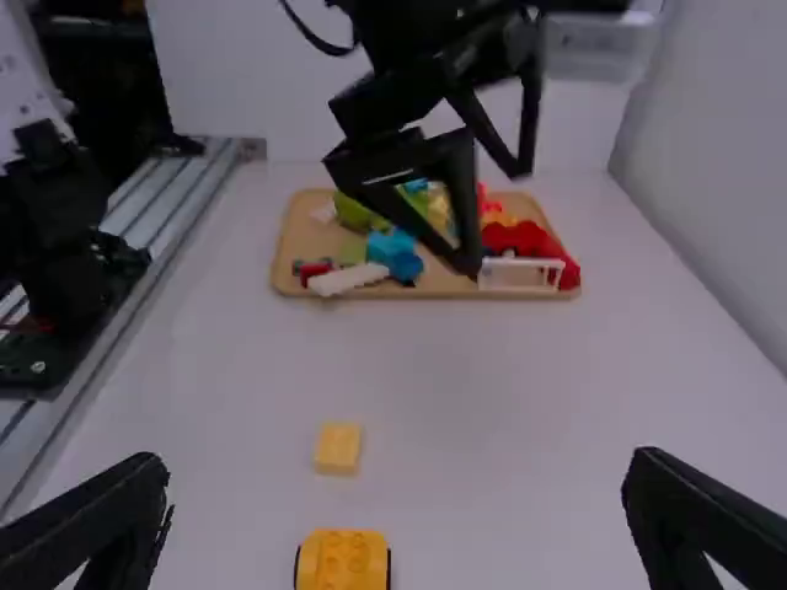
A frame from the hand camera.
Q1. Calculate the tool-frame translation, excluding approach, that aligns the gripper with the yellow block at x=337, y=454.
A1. Left by 1.8 in, down by 7.9 in.

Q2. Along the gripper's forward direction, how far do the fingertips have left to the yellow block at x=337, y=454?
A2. 8.5 in.

